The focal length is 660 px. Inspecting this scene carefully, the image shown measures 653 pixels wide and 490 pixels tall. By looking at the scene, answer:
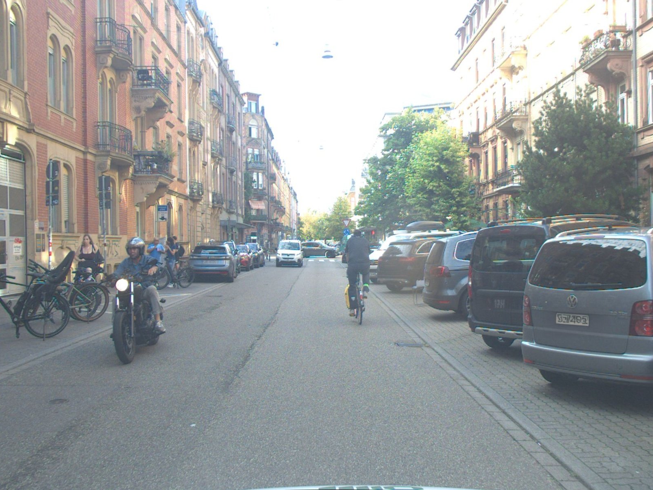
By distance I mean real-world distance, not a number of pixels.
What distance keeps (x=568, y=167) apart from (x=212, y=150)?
32275 mm

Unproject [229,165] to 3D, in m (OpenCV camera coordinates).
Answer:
(-8.71, -6.78, 59.13)

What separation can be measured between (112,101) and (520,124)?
74.3 feet

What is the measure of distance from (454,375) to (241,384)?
2.58 meters

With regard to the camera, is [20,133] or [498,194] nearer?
[20,133]

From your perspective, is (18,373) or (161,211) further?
(161,211)

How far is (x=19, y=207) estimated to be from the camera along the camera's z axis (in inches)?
715

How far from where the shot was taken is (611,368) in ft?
19.5

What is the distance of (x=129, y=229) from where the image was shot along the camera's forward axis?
1076 inches

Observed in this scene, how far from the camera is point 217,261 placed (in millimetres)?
25919

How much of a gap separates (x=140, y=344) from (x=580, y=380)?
563 cm

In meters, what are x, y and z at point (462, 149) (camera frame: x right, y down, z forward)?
(9.20, -6.20, 44.54)

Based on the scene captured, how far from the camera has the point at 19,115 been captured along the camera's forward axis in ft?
57.8

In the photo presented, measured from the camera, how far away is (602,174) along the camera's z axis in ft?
74.0

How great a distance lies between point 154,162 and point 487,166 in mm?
27289

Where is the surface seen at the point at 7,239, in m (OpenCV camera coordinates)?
(-8.28, -0.14, 17.22)

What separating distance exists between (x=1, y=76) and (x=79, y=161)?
5.49 m

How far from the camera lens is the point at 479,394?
7.04 m

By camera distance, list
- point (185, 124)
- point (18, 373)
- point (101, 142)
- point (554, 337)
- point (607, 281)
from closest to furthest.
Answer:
point (607, 281) < point (554, 337) < point (18, 373) < point (101, 142) < point (185, 124)

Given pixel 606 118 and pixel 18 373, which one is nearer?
pixel 18 373

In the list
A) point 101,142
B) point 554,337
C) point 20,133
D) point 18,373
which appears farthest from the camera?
point 101,142

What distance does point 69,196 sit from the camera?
21.5 meters

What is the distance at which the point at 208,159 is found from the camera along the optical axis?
47022 mm
